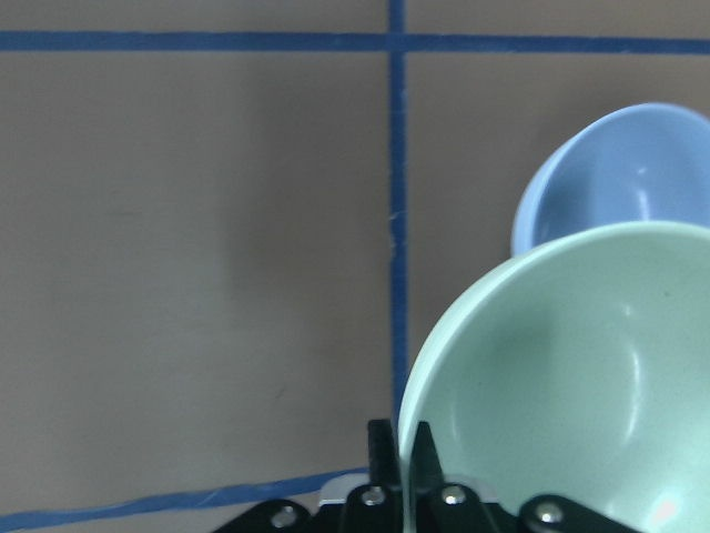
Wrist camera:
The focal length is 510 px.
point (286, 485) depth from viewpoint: 0.29 m.
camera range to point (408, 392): 0.16 m.
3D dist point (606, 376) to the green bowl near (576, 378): 0.01 m.
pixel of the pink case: No pink case in this image.
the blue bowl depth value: 0.30 m.
